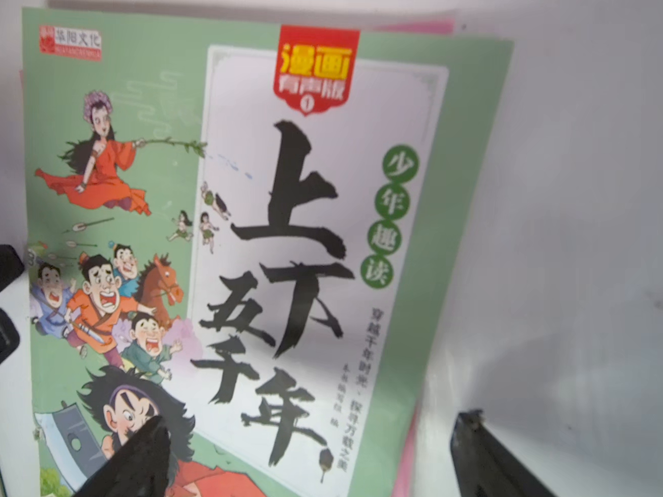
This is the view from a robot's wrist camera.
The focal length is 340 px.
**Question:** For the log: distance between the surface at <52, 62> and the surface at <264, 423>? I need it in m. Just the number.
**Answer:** 0.15

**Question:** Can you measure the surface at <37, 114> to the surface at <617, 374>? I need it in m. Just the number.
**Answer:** 0.21

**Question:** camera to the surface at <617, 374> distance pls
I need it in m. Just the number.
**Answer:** 0.09

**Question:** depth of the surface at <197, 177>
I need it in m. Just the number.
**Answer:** 0.11

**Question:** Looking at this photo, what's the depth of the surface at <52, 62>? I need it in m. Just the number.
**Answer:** 0.13

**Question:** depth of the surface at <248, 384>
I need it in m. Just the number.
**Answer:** 0.13

